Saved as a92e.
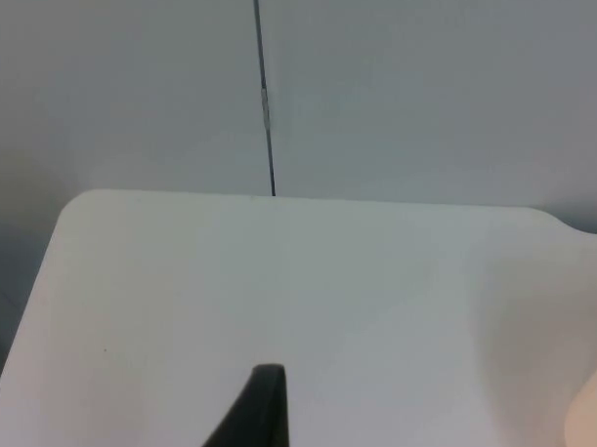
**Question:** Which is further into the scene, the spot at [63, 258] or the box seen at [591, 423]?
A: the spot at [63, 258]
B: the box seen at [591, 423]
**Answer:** A

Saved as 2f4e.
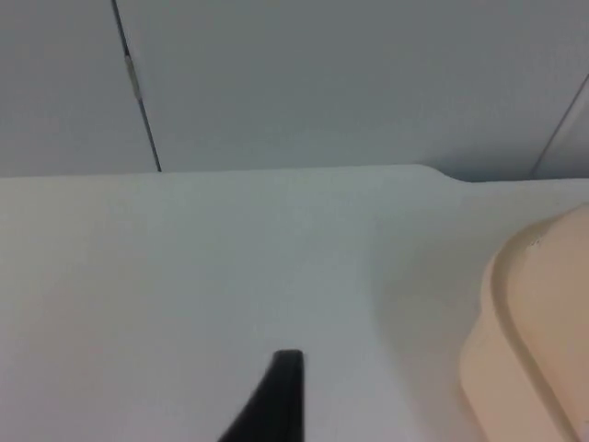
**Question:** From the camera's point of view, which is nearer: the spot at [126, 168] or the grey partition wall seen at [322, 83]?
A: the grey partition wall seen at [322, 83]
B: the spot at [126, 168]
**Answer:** A

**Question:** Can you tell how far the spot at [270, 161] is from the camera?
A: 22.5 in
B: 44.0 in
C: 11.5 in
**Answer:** A

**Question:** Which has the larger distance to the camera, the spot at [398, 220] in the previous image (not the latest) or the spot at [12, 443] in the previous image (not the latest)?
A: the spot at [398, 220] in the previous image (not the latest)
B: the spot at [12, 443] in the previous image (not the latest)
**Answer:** A

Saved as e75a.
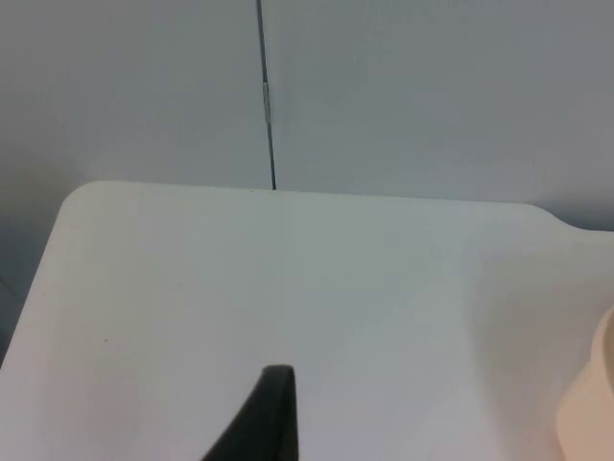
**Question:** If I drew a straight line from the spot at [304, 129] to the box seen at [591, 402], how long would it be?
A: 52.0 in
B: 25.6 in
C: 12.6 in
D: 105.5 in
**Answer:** C

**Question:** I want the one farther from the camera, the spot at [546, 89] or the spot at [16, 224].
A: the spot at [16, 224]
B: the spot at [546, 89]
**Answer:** A

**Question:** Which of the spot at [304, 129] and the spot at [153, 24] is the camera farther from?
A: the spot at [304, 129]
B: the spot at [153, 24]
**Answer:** A

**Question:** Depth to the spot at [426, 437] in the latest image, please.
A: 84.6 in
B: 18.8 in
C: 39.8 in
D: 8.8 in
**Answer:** B

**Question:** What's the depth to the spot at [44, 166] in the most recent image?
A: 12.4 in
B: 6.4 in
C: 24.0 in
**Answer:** C

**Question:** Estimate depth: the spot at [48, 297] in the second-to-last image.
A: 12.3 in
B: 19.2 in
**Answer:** B

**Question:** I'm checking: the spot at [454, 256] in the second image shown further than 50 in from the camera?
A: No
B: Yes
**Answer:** A

